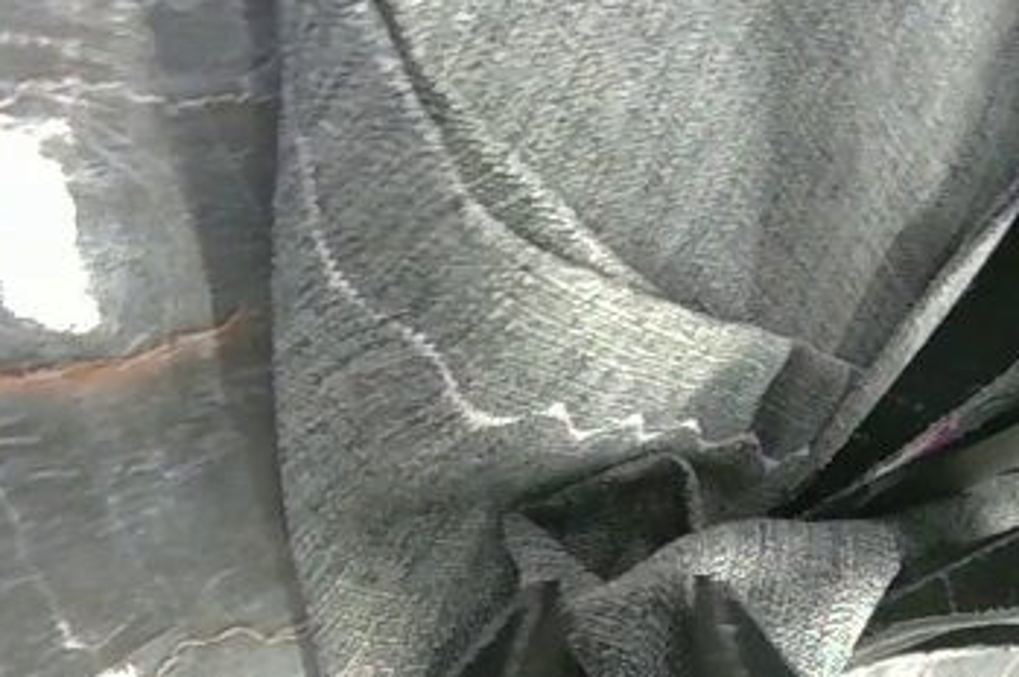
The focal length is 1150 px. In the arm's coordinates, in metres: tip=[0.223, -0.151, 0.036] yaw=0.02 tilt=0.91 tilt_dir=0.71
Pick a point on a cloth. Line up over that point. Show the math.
Cloth: at (675, 62)
Going straight down, the gripper lands at: (603, 601)
Offset right in the image ≈ 0.040 m
Offset up in the image ≈ 0.067 m
Image right, in the arm's axes = (cos(yaw), sin(yaw)) = (cos(0.02), sin(0.02)) = (1.000, 0.020)
Image up, in the arm's axes = (-sin(yaw), cos(yaw)) = (-0.020, 1.000)
Move = offset right × image right + offset up × image up = 0.040 × (1.000, 0.020) + 0.067 × (-0.020, 1.000) = (0.039, 0.068) m
New position = tip + move = (0.223, -0.151) + (0.039, 0.068) = (0.262, -0.083) m
Distance to move = √(0.039² + 0.068²) = 0.078 m
Lined up to begin with (within 0.02 m)? 0.078 ≥ 0.02, so no
